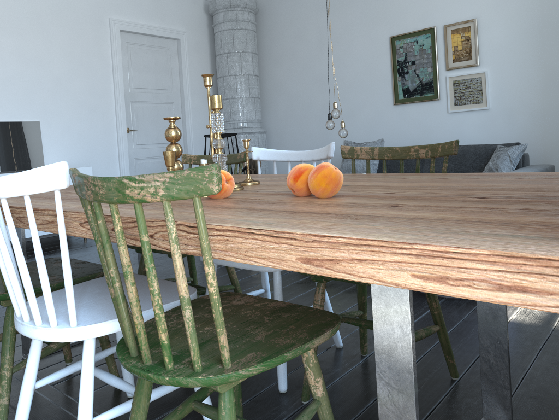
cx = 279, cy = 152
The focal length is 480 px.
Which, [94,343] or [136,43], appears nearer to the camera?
[94,343]

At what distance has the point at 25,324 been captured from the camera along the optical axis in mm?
1204

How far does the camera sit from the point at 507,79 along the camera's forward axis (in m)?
4.93

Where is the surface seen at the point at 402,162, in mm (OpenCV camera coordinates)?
(461, 36, 1800)

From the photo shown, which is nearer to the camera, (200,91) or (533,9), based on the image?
(533,9)

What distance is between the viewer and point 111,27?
578 centimetres

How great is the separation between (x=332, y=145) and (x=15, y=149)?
4152 mm

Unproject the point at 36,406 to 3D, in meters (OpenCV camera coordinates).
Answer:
(-0.83, 0.87, 1.65)

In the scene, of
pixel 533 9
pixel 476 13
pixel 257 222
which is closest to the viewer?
pixel 257 222

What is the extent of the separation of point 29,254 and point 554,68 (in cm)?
520

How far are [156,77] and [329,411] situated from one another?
573 centimetres

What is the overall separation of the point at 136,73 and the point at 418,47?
3.48 metres

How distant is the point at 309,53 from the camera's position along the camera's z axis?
21.4 feet

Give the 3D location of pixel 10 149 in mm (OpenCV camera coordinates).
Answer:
(-2723, -30, 4859)

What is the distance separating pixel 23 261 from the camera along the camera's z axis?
1.16m

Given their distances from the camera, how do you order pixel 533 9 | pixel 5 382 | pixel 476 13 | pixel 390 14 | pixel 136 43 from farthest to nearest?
pixel 136 43 > pixel 390 14 > pixel 476 13 > pixel 533 9 > pixel 5 382

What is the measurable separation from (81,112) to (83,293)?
4.46 metres

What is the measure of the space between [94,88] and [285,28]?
8.88 feet

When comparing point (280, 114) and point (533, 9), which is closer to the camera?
point (533, 9)

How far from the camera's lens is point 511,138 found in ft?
16.2

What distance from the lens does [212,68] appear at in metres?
7.04

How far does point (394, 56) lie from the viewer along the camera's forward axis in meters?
5.70

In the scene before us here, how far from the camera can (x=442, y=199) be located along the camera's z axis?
1022mm
